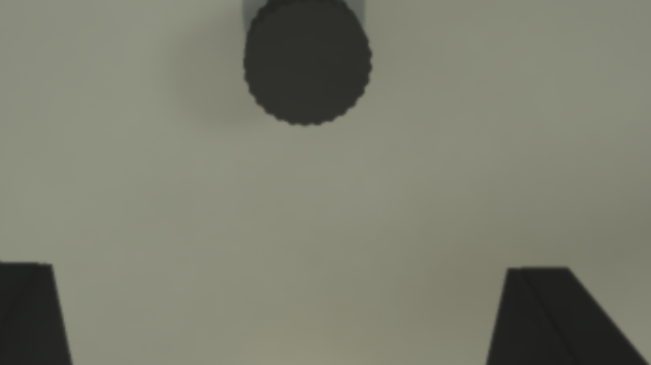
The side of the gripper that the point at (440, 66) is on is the right.
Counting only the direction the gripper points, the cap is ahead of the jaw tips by 0.090 m.
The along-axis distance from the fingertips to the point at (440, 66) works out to 0.110 m.
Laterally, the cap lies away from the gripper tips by 0.007 m right.
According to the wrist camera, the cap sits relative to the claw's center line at 0.013 m up.
